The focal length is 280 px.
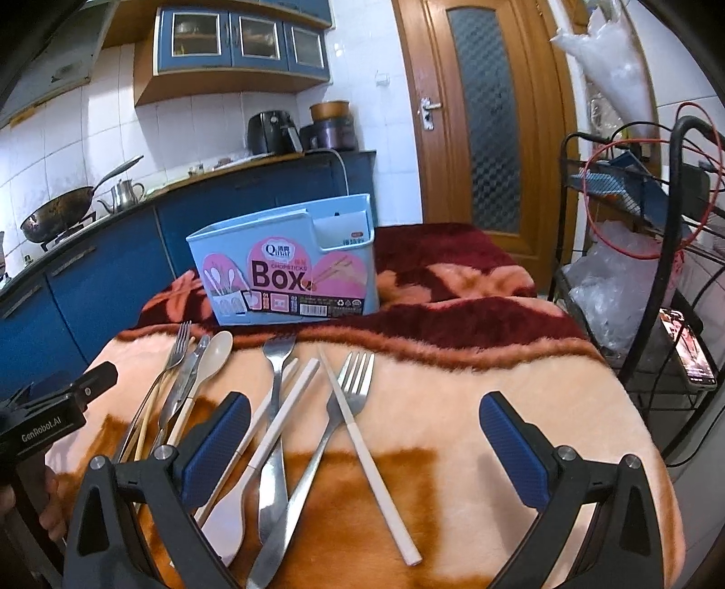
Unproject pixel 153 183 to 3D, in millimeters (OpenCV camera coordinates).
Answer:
(-950, -595, 883)

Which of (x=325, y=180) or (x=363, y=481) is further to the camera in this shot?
(x=325, y=180)

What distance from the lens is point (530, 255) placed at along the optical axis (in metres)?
1.259

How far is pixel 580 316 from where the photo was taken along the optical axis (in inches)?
11.83

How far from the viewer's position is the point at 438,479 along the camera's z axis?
120mm

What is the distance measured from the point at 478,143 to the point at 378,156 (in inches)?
23.67

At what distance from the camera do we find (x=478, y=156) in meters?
1.126

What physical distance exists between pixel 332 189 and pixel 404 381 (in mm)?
1248

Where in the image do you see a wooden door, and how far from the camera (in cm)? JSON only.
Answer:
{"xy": [480, 118], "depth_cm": 100.8}

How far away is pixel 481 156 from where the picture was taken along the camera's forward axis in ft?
3.678

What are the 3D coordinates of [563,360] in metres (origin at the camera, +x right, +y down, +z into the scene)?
(0.152, 0.035, 0.170)

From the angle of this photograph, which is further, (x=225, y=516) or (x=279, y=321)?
(x=279, y=321)

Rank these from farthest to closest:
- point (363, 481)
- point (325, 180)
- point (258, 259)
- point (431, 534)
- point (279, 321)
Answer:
point (325, 180), point (279, 321), point (258, 259), point (363, 481), point (431, 534)

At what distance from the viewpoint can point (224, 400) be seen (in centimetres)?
9.2

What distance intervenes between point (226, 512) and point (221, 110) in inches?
65.37

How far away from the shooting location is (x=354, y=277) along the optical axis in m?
0.250

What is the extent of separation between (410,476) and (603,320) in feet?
1.060

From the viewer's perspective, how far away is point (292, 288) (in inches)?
10.01

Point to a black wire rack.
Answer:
(657, 272)
